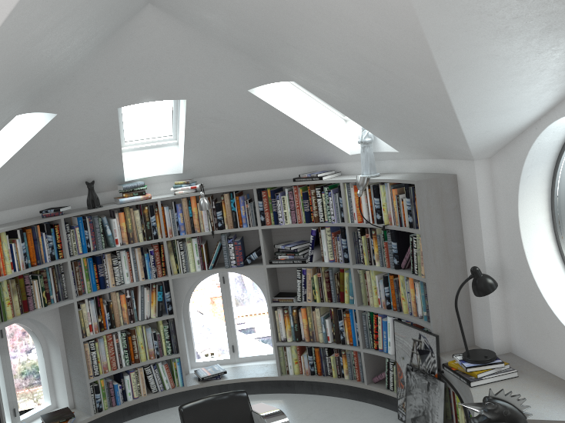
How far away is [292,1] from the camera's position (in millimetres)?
3262

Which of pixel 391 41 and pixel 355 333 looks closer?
pixel 391 41

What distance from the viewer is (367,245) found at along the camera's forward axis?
6.04 metres

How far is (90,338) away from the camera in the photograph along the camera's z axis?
20.6 feet

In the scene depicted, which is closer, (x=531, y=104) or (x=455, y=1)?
(x=455, y=1)

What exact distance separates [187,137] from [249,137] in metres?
0.56

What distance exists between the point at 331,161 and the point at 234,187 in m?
0.97

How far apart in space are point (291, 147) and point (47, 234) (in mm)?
2348

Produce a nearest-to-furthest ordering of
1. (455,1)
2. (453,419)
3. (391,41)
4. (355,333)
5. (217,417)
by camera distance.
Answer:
(455,1)
(391,41)
(217,417)
(453,419)
(355,333)

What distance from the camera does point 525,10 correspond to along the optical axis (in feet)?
9.70

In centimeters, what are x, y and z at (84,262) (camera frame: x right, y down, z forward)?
(-184, 48, 628)

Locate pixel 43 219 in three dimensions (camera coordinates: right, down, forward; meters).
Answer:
(-2.11, 0.07, 5.92)

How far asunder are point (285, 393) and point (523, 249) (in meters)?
2.90

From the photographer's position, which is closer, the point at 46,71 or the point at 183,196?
the point at 46,71

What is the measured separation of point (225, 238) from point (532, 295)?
9.47 feet

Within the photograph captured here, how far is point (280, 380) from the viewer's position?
674 centimetres

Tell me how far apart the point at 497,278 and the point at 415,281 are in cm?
68

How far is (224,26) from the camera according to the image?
4304mm

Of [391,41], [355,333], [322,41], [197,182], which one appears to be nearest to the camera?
[391,41]

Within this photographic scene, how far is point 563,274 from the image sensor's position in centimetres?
487

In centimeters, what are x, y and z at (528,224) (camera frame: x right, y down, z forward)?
(172, 9, 490)

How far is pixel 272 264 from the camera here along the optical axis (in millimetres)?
6566

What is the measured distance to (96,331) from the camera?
633 centimetres
